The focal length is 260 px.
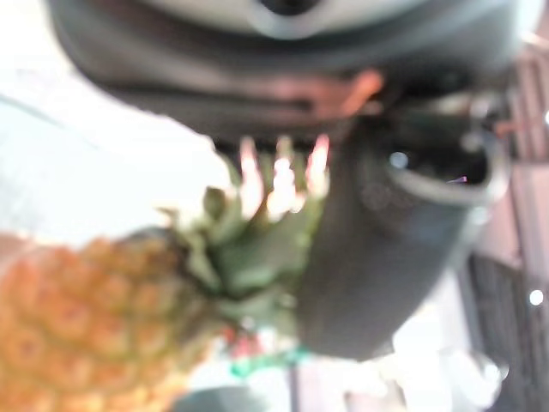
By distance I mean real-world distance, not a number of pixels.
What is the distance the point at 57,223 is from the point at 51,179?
34 mm

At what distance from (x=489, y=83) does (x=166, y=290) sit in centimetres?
12.6

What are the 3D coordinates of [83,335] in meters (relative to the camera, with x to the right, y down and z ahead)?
(-0.079, 0.047, 0.101)

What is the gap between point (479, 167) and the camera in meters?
0.05

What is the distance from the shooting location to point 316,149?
0.09 metres

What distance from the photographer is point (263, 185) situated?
10.2 cm

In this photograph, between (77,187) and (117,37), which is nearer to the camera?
(117,37)

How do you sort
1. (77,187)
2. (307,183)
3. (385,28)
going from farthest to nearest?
(77,187) > (307,183) > (385,28)

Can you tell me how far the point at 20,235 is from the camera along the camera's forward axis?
0.14m

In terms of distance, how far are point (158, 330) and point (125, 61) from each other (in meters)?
0.10

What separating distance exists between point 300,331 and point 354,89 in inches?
3.11

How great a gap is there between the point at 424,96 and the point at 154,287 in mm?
117

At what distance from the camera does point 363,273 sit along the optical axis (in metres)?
0.06

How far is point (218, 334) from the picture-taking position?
0.400 ft

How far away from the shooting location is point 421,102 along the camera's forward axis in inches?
2.09

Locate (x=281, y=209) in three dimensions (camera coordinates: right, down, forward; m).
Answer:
(-0.002, -0.003, 0.110)

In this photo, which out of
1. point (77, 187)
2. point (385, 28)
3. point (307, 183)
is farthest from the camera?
point (77, 187)

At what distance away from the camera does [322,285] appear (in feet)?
0.25

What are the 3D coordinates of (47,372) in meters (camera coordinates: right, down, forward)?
(-0.092, 0.060, 0.098)

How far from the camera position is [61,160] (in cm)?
20.9

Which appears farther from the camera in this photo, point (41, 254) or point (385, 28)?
point (41, 254)

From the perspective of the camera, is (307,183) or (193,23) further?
(307,183)

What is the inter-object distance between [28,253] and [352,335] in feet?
0.49
